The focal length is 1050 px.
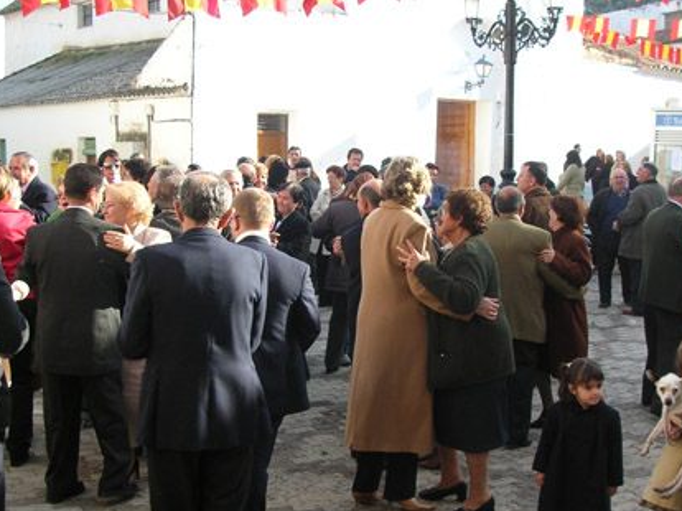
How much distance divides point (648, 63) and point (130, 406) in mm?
22924

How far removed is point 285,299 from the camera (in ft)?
16.8

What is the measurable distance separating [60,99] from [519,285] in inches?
672

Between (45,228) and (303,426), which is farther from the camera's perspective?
(303,426)

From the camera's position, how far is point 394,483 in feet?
19.0

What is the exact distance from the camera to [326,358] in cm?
923

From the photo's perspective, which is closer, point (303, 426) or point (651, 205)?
point (303, 426)

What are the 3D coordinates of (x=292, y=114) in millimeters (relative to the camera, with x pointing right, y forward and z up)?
(-930, 20144, 2697)

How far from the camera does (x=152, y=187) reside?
7.47 metres

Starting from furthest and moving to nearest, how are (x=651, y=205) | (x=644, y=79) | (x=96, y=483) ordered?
(x=644, y=79)
(x=651, y=205)
(x=96, y=483)

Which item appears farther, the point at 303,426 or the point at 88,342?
the point at 303,426

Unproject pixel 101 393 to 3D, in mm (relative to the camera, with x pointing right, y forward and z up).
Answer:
(-1349, 5877, -775)

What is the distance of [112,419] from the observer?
594 centimetres

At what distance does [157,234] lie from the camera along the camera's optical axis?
19.6ft

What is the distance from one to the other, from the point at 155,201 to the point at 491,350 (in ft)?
8.63

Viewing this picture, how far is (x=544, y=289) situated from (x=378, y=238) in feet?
6.29

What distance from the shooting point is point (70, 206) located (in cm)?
587

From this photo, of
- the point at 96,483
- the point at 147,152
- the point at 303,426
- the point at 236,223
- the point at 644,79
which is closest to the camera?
the point at 236,223

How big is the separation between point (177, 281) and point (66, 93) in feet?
63.5

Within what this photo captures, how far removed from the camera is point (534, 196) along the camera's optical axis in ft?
28.3

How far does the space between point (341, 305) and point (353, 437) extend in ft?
11.1

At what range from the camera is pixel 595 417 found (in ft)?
16.1

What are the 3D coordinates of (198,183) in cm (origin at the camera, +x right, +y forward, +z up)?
(-59, 438, 30)
